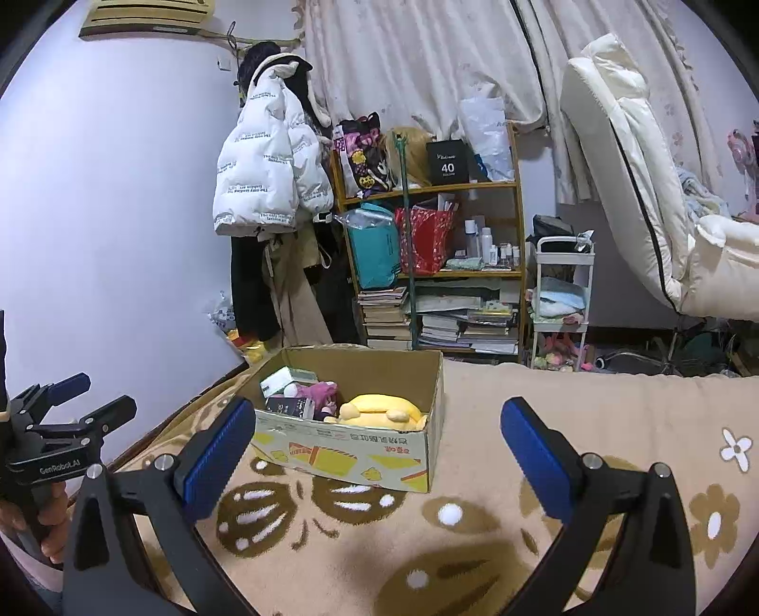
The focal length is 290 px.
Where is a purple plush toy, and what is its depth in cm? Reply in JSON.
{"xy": [322, 392], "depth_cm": 39.4}
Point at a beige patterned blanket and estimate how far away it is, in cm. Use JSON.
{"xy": [304, 544], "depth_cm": 24.3}
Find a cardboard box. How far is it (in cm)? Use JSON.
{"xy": [370, 456], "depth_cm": 27.7}
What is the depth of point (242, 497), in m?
0.299
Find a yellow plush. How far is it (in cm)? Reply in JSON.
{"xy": [370, 409], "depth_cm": 28.2}
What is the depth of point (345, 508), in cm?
28.6
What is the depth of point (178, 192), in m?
0.992
